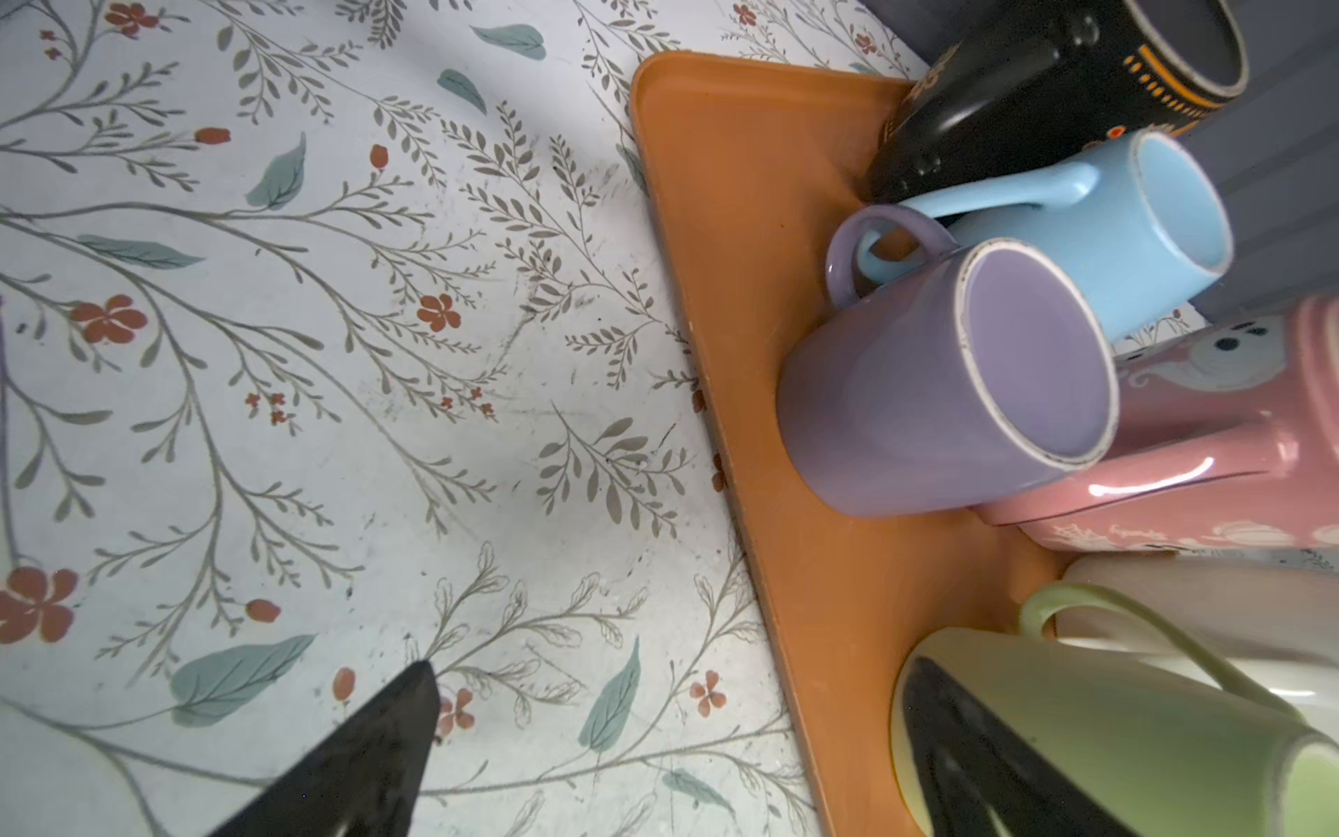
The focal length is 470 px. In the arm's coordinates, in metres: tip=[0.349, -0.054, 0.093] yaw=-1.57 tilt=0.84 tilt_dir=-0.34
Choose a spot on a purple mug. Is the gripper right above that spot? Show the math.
Purple mug: pixel (946, 396)
Where the gripper would land: (587, 644)
Gap right in the image ≈ 0.094 m
Gap up in the image ≈ 0.070 m
Image right, in the arm's axes = (cos(yaw), sin(yaw)) = (cos(-1.57), sin(-1.57)) = (0.001, -1.000)
Image up, in the arm's axes = (-sin(yaw), cos(yaw)) = (1.000, 0.001)
Move = gap right × image right + gap up × image up = 0.094 × (0.001, -1.000) + 0.070 × (1.000, 0.001) = (0.070, -0.094) m
Goal = tip + move = (0.349, -0.054) + (0.070, -0.094) = (0.419, -0.148) m
Length of the move = √(0.070² + (-0.094)²) = 0.117 m
Lined up (within 0.02 m)? 0.117 ≥ 0.02, so no
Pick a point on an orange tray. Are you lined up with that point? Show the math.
Orange tray: pixel (755, 137)
Where the gripper would land: (587, 644)
Gap right in the image ≈ 0.079 m
Gap up in the image ≈ 0.233 m
Image right, in the arm's axes = (cos(yaw), sin(yaw)) = (cos(-1.57), sin(-1.57)) = (0.001, -1.000)
Image up, in the arm's axes = (-sin(yaw), cos(yaw)) = (1.000, 0.001)
Move = gap right × image right + gap up × image up = 0.079 × (0.001, -1.000) + 0.233 × (1.000, 0.001) = (0.233, -0.079) m
Goal = tip + move = (0.349, -0.054) + (0.233, -0.079) = (0.582, -0.133) m
Length of the move = √(0.233² + (-0.079)²) = 0.246 m
Lined up (within 0.02 m)? 0.246 ≥ 0.02, so no
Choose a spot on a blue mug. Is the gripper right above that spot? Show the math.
Blue mug: pixel (1123, 213)
Where the gripper would land: (587, 644)
Gap right in the image ≈ 0.163 m
Gap up in the image ≈ 0.133 m
Image right, in the arm's axes = (cos(yaw), sin(yaw)) = (cos(-1.57), sin(-1.57)) = (0.001, -1.000)
Image up, in the arm's axes = (-sin(yaw), cos(yaw)) = (1.000, 0.001)
Move = gap right × image right + gap up × image up = 0.163 × (0.001, -1.000) + 0.133 × (1.000, 0.001) = (0.133, -0.163) m
Goal = tip + move = (0.349, -0.054) + (0.133, -0.163) = (0.482, -0.217) m
Length of the move = √(0.133² + (-0.163)²) = 0.210 m
Lined up (within 0.02 m)? 0.210 ≥ 0.02, so no
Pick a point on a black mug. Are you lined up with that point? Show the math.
Black mug: pixel (1067, 74)
Where the gripper would land: (587, 644)
Gap right in the image ≈ 0.171 m
Gap up in the image ≈ 0.205 m
Image right, in the arm's axes = (cos(yaw), sin(yaw)) = (cos(-1.57), sin(-1.57)) = (0.001, -1.000)
Image up, in the arm's axes = (-sin(yaw), cos(yaw)) = (1.000, 0.001)
Move = gap right × image right + gap up × image up = 0.171 × (0.001, -1.000) + 0.205 × (1.000, 0.001) = (0.205, -0.171) m
Goal = tip + move = (0.349, -0.054) + (0.205, -0.171) = (0.554, -0.225) m
Length of the move = √(0.205² + (-0.171)²) = 0.267 m
Lined up (within 0.02 m)? 0.267 ≥ 0.02, so no
